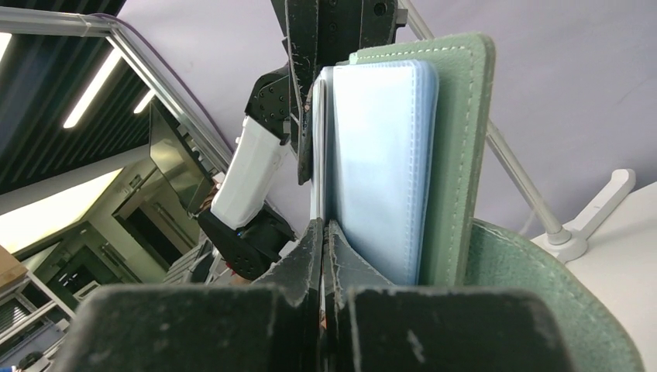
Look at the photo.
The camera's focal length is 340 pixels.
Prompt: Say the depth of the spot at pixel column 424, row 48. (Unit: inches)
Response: 3.7 in or so.

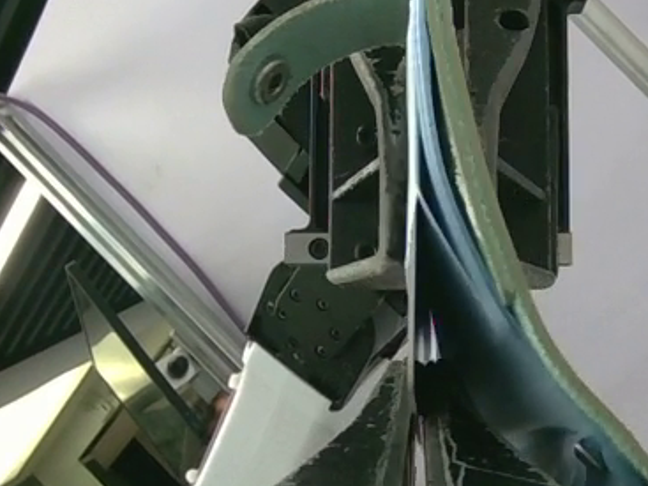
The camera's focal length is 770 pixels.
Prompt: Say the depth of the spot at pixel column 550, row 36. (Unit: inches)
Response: 8.7 in or so.

